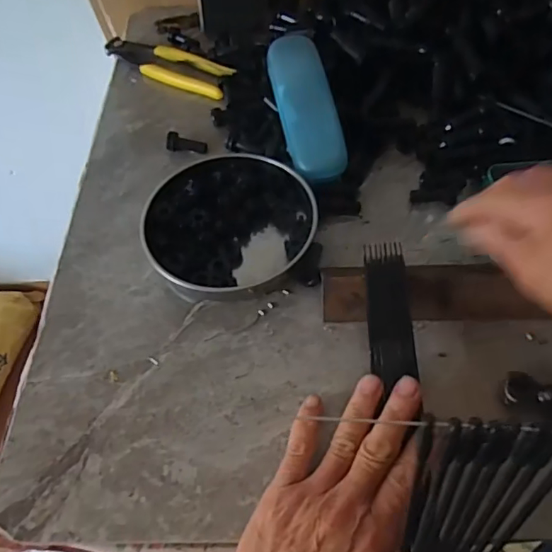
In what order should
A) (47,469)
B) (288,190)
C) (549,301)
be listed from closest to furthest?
(549,301) < (47,469) < (288,190)

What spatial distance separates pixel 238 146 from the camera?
48.0 cm

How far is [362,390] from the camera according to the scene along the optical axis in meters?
0.317

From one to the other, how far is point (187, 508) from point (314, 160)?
28.8 centimetres

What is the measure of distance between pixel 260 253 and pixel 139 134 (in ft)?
0.653

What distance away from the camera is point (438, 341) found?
1.198 feet

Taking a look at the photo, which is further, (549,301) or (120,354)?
(120,354)

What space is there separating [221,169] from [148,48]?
0.249 metres

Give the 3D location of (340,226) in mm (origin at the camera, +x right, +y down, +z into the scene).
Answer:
(55, -42, 427)

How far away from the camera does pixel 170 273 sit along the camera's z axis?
1.248ft

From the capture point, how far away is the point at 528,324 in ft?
1.195

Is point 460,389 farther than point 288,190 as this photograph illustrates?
No

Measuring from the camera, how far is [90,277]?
40.9cm

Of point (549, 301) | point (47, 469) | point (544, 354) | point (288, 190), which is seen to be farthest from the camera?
point (288, 190)

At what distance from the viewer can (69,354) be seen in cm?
37.3

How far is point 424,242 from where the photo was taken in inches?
16.18

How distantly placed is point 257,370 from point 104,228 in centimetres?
19.4

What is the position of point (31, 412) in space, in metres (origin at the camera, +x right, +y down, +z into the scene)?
(-0.170, 0.094, 0.344)

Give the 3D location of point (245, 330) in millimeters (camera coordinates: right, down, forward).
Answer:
(-23, 41, 373)

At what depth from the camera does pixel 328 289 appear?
14.43 inches

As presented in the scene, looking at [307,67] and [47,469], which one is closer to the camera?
[47,469]

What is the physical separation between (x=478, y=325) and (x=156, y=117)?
379 millimetres

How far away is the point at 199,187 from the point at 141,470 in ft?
0.743
